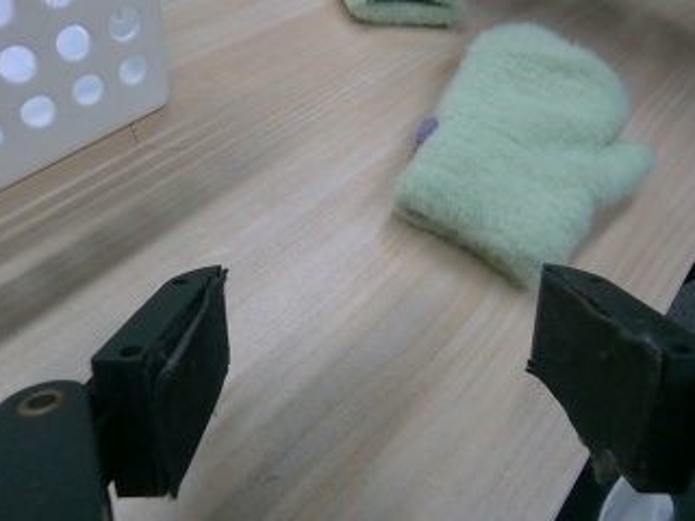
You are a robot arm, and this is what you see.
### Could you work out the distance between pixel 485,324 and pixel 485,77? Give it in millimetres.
As the crow flies, pixel 485,324 to pixel 485,77 is 96 mm.

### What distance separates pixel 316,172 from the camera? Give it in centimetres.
The distance between the lens and pixel 316,172 is 16.5 cm.

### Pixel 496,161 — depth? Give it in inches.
The camera is separated from pixel 496,161 by 6.0 in.

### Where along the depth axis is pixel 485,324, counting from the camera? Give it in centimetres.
The camera is separated from pixel 485,324 by 14.6 cm.

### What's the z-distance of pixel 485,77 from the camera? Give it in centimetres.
The distance from the camera to pixel 485,77 is 17.9 cm.

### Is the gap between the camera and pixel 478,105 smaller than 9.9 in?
Yes.

